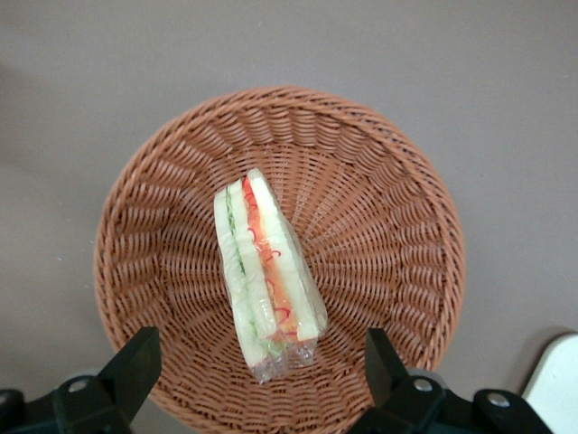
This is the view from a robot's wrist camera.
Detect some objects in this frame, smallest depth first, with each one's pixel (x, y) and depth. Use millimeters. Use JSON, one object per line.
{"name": "wrapped sandwich", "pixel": [279, 312], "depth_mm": 212}
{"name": "brown wicker basket", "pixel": [379, 231], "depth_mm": 310}
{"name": "white plastic object", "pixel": [552, 389], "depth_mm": 339}

